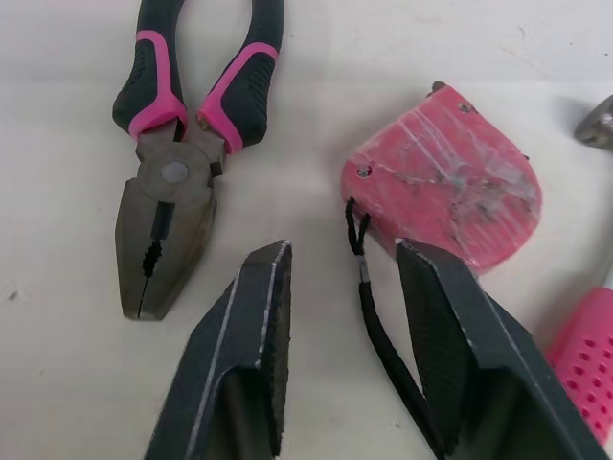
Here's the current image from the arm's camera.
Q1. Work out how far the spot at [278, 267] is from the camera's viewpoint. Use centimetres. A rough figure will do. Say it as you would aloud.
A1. Eight centimetres.

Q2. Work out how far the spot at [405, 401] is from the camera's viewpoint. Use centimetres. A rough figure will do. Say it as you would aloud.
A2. Ten centimetres.

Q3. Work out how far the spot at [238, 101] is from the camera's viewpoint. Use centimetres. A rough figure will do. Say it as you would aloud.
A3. Twelve centimetres.

